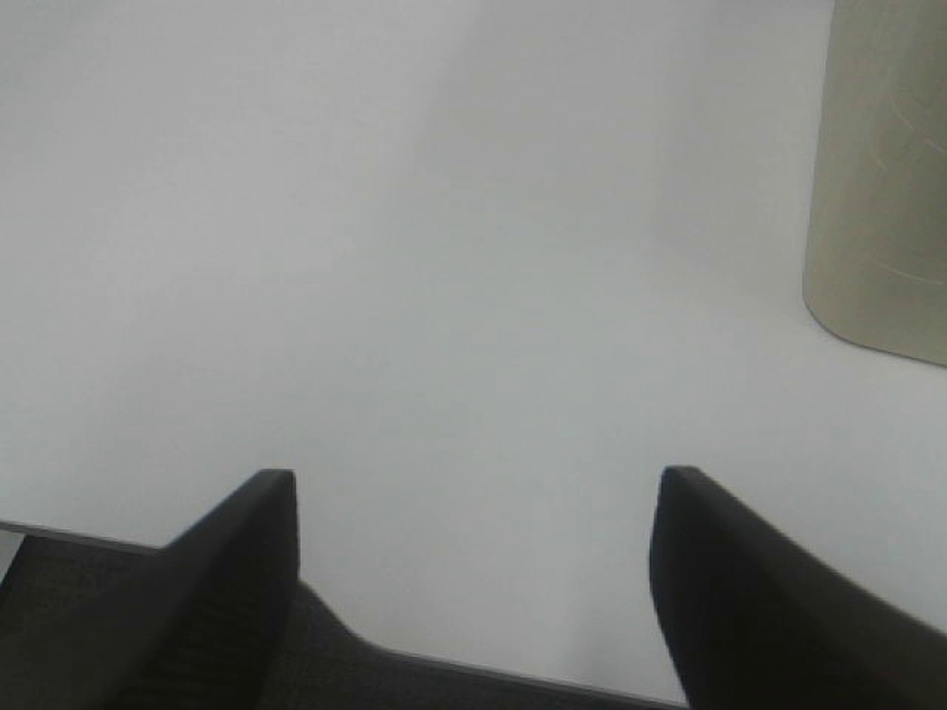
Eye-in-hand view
the beige rounded container at (887, 178) forward distance from tips along the gripper's pointing direction (cm): 20
L/R of the beige rounded container at (887, 178) w.r.t. gripper: right
the beige rounded container at (887, 178) vertical misalignment, end effector frame (cm; use signs: + is down): -2
